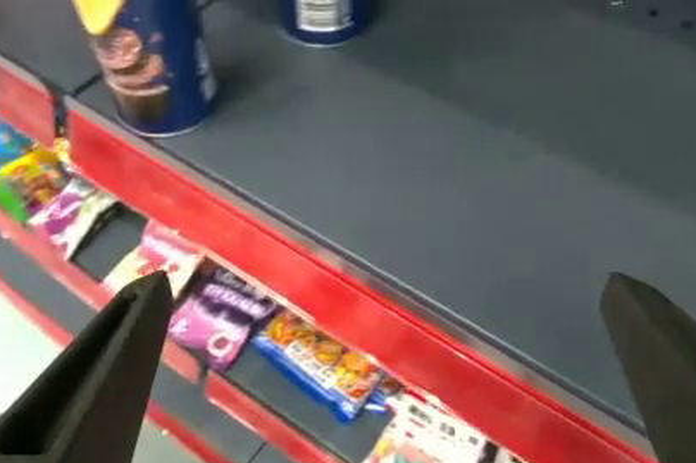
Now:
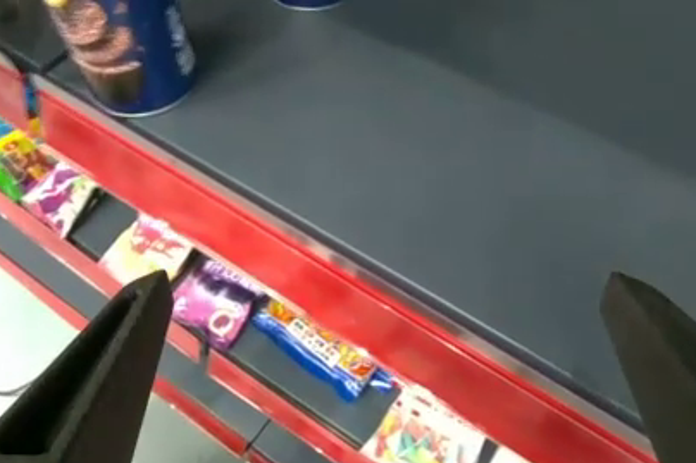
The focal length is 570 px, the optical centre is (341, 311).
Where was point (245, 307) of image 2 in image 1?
[244, 330]
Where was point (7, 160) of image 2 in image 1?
[16, 184]
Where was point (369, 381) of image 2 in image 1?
[364, 404]
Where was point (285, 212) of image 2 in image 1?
[297, 225]
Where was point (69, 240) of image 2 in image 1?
[72, 261]
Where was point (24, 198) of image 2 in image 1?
[30, 221]
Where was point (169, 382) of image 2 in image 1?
[163, 407]
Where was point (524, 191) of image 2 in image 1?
[518, 212]
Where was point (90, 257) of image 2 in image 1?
[92, 278]
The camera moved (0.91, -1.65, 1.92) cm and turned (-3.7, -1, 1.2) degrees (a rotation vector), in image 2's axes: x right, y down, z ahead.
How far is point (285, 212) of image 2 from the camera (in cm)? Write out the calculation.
Match in image 1: (297, 225)
Lens distortion: small
With the camera's turn undone = (297, 225) rotated by (3.7, 1, -1.2) degrees = (304, 188)
Disparity in y = 188 - 212 = -24 px
Pixels from centre = 188 - 311 = -123 px
Depth = (focal length * move down - pixels from centre * move ahead) / disparity = (570 * (-1.65) - (-123) * 1.92) / (-24) = (-940.5 - (-236.16)) / (-24) = -704.34 / (-24) = 29.3 cm
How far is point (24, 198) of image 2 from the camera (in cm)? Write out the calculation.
Match in image 1: (30, 221)
Lens distortion: small
With the camera's turn undone = (30, 221) rotated by (3.7, 1, -1.2) degrees = (37, 190)
Disparity in x = 37 - 24 = 13 px
Pixels from centre = 37 - 341 = -304 px
Depth = (focal length * move right - pixels from centre * move ahead) / disparity = (570 * 0.91 - (-304) * 1.92) / 13 = (518.7 - (-583.68)) / 13 = 1102.38 / 13 = 84.8 cm
